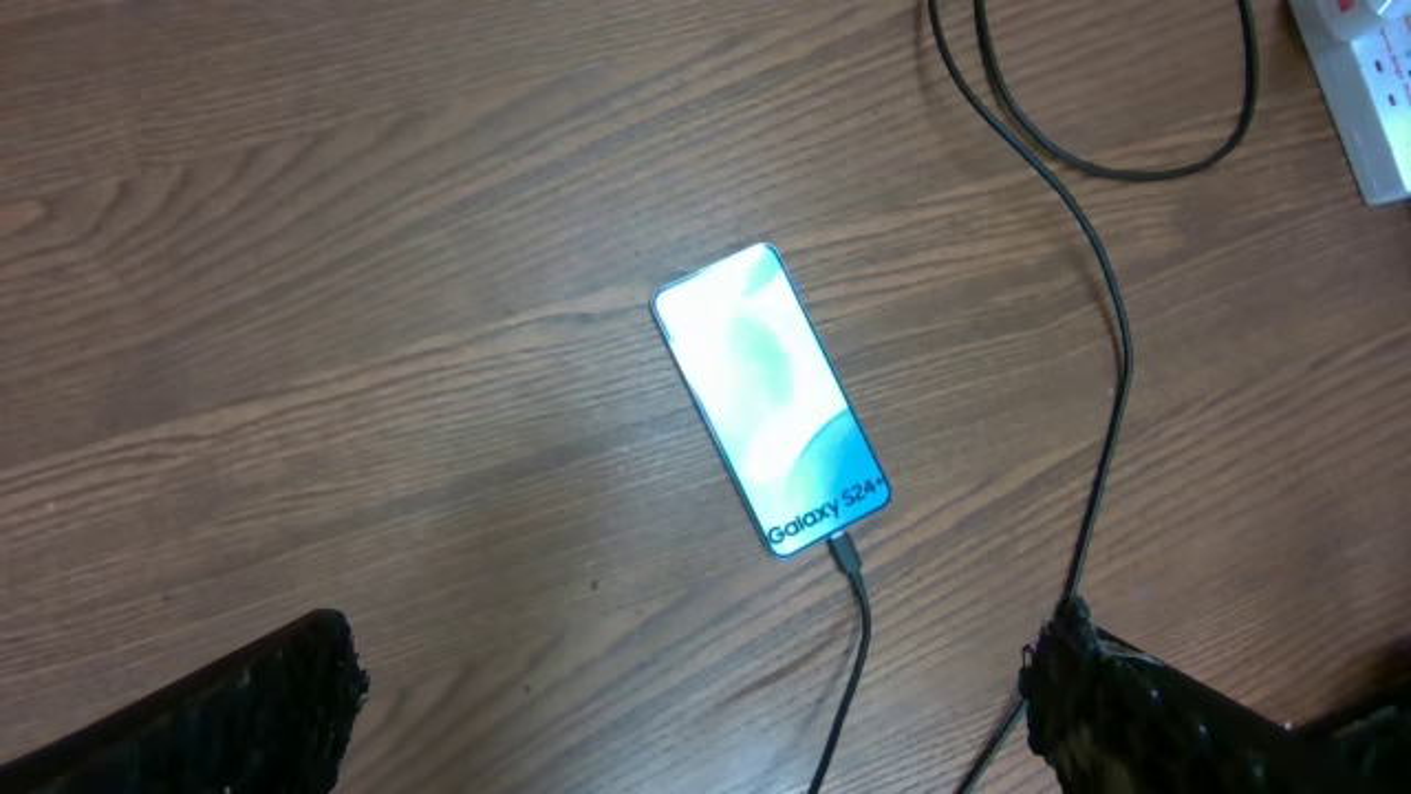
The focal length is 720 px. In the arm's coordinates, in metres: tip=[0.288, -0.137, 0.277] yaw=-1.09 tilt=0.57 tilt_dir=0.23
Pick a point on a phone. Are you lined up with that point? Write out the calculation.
Phone: pixel (733, 318)
Going straight down, the gripper lands at: (619, 510)
Error right in the image ≈ 0.058 m
Error up in the image ≈ 0.102 m
Image right, in the arm's axes = (cos(yaw), sin(yaw)) = (cos(-1.09), sin(-1.09)) = (0.462, -0.887)
Image up, in the arm's axes = (-sin(yaw), cos(yaw)) = (0.887, 0.462)
Move = error right · image right + error up · image up = 0.058 · (0.462, -0.887) + 0.102 · (0.887, 0.462) = (0.117, -0.004) m
New position = tip + move = (0.288, -0.137) + (0.117, -0.004) = (0.405, -0.141) m
Length of the move = √(0.117² + (-0.004)²) = 0.117 m
Lined up (within 0.02 m)? 0.117 ≥ 0.02, so no
